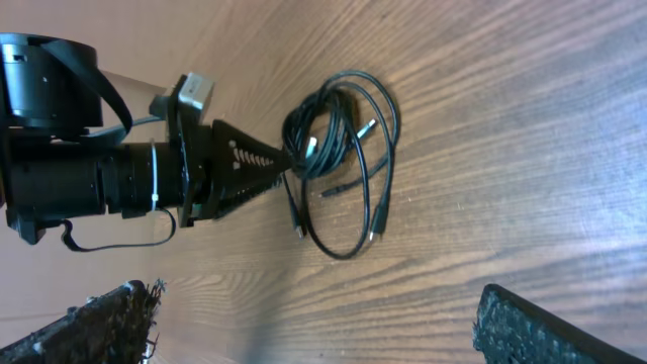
(1) From where this photo was taken, how far away is the surface at (351, 177)?
Solution: Approx. 32.5 centimetres
(2) Can you tell how far the surface at (94, 18) is from the camera?
Solution: Approx. 69.7 centimetres
(3) Depth estimate for the surface at (55, 51), please.
Solution: Approx. 20.6 centimetres
(4) Give the depth of the surface at (403, 191) relative to the camera.
Solution: Approx. 27.6 centimetres
(5) From this vantage point, how far off is the surface at (197, 331)?
Solution: Approx. 58.8 centimetres
(6) Is the surface at (164, 332) or the surface at (417, 228) the nearer one?
Solution: The surface at (417, 228)
(7) Calculate the distance from the surface at (197, 331) to the surface at (55, 51).
Solution: Approx. 52.4 centimetres
(8) How far would I have to move to get from the surface at (417, 228) to the surface at (351, 177) in a straight line?
Solution: Approx. 8.8 centimetres
